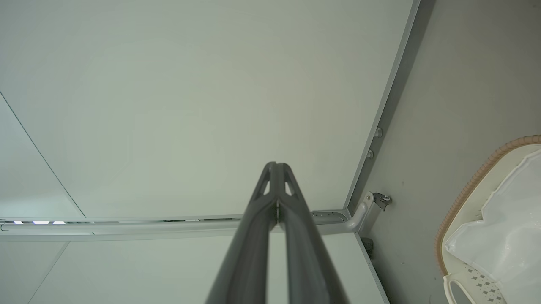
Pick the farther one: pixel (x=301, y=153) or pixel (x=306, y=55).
Pixel (x=301, y=153)
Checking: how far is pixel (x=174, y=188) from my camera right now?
29.2 inches
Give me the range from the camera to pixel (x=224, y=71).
21.7 inches
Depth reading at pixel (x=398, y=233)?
25.4 inches
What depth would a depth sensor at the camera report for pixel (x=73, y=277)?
23.2 inches
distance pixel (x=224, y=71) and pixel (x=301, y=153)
14.2 inches
